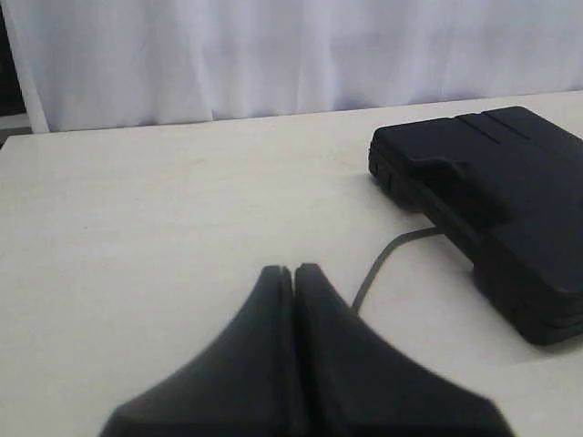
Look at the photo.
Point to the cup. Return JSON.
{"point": null}
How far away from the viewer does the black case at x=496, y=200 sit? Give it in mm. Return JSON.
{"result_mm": 384}
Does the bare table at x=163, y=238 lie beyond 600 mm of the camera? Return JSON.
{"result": false}
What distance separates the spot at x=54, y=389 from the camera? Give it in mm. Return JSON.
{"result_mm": 305}
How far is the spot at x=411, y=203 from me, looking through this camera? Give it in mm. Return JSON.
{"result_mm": 485}
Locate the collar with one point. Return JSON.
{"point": null}
